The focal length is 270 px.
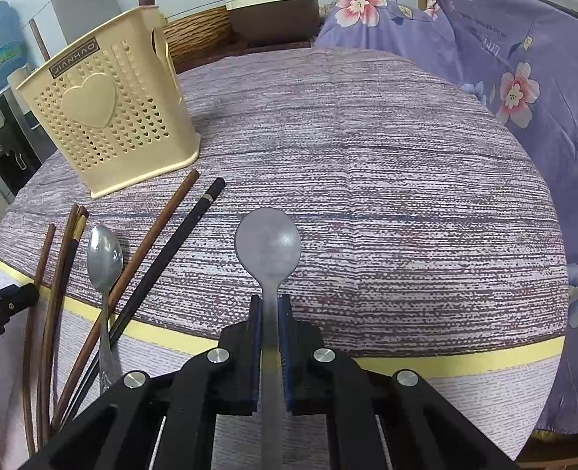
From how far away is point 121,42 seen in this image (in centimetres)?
13.3

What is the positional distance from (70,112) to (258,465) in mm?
282

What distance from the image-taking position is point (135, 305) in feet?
0.473

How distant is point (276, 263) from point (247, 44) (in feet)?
2.307

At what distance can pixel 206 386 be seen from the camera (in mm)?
61

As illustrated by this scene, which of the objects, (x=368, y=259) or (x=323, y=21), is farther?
(x=323, y=21)

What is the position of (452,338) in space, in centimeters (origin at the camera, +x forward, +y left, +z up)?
(10.8, -8.1, -5.0)

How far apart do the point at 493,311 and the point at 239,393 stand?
0.435ft

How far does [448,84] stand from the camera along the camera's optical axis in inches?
11.02

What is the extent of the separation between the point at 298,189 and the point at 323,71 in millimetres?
267

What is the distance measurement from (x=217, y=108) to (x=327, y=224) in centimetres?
24.5

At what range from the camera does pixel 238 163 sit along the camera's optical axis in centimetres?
22.2

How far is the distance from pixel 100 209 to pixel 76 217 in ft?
0.094

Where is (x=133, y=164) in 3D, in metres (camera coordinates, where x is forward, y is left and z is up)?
(0.222, 0.147, 0.068)

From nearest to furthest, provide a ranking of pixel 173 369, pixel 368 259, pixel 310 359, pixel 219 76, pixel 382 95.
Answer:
1. pixel 310 359
2. pixel 173 369
3. pixel 368 259
4. pixel 382 95
5. pixel 219 76

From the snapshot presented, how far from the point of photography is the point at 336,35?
0.538 m

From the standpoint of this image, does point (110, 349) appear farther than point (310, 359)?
Yes

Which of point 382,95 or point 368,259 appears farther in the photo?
point 382,95

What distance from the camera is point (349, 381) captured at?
0.211 feet

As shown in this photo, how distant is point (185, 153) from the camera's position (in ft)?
0.759

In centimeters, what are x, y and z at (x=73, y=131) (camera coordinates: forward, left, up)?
(17.5, 19.5, 9.6)

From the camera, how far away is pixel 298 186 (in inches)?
7.54

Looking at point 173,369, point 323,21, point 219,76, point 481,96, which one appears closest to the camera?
point 173,369
